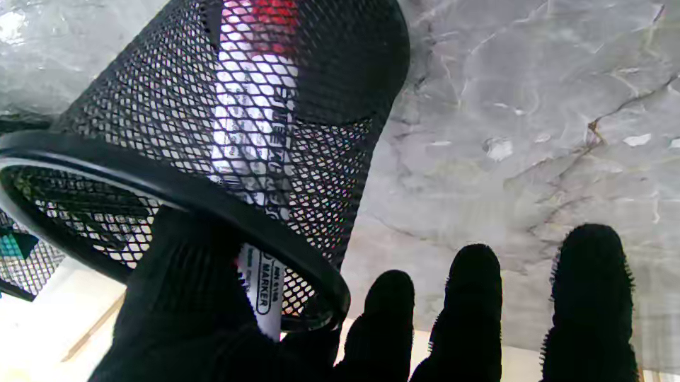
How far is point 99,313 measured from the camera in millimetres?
599

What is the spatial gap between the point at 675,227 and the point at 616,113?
0.260 ft

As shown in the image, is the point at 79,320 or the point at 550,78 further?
the point at 79,320

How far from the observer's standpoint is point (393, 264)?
0.287m

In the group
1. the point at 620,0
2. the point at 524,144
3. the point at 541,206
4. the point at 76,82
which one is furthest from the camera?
the point at 76,82

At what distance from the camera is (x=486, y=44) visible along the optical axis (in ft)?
0.428

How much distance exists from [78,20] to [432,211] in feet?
0.638

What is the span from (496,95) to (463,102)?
0.013 meters

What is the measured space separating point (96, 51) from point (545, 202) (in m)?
0.229

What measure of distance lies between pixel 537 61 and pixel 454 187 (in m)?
0.078

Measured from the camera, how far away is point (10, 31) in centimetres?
20.4

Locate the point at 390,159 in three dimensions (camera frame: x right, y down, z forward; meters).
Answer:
(0.025, -0.016, 0.193)

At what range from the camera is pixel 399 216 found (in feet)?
0.760

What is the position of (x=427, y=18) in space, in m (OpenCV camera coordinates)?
(0.029, -0.057, 0.130)

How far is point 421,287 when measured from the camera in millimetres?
306

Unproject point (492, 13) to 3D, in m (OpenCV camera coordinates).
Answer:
(0.048, -0.055, 0.121)

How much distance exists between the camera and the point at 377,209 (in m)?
0.234

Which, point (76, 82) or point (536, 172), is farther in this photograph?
point (76, 82)

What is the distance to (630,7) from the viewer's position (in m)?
0.108

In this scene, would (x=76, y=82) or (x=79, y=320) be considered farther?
(x=79, y=320)

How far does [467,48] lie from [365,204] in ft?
0.388

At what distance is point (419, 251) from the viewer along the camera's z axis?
259 mm

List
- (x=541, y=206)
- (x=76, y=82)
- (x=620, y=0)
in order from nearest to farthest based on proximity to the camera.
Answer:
(x=620, y=0)
(x=541, y=206)
(x=76, y=82)
